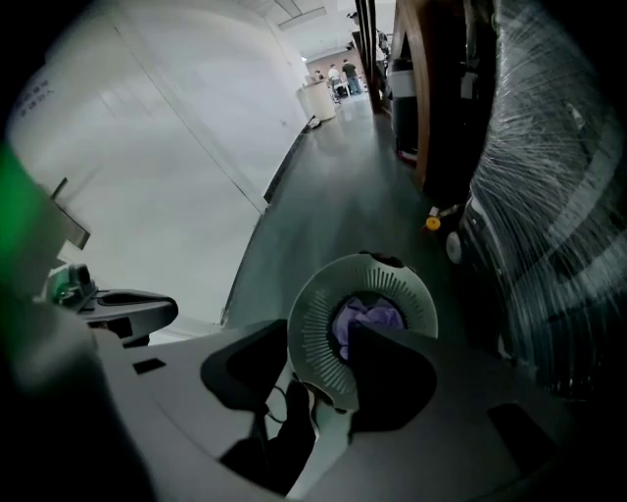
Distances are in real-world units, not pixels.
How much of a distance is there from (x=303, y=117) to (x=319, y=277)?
292.9cm

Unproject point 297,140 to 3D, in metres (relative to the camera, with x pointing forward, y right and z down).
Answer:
(1.833, -0.301, -1.578)

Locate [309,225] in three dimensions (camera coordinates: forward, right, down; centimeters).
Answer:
(91.1, -5.7, -16.0)

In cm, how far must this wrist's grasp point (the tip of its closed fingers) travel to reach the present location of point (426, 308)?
30.5

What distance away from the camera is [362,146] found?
3.999 ft

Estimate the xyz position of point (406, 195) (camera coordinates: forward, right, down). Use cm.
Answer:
(75.3, 50.4, -31.7)

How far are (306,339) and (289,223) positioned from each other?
76.5 centimetres

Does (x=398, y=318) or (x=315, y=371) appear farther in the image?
(x=398, y=318)

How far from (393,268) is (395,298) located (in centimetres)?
18.1

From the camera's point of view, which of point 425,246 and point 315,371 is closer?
point 315,371

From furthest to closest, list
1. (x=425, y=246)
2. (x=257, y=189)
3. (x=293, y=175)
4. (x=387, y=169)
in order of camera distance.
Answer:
(x=293, y=175) > (x=257, y=189) > (x=387, y=169) > (x=425, y=246)

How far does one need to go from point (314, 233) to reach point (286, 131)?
1.623m

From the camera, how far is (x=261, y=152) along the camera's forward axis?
1153mm

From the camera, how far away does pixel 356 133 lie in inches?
56.76

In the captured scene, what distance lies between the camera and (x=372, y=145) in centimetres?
117.1

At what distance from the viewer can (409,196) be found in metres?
0.743

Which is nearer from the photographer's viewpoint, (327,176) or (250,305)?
(250,305)

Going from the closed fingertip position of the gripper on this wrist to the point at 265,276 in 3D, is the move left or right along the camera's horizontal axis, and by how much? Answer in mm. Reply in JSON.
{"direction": "left", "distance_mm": 305}

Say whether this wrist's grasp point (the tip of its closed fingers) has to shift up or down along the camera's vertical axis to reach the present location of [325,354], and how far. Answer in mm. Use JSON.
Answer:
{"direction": "down", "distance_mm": 306}

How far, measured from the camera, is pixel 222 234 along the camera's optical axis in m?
0.837

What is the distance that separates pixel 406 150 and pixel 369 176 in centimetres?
34.5

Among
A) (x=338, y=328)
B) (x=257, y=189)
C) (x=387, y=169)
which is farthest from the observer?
(x=257, y=189)

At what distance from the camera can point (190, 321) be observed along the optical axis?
595 millimetres

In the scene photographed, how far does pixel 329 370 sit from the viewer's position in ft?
1.307

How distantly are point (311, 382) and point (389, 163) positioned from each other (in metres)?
1.304

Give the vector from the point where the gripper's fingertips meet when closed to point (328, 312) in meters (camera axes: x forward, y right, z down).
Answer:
(0.430, 0.046, 0.180)

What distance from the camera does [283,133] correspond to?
150.5cm
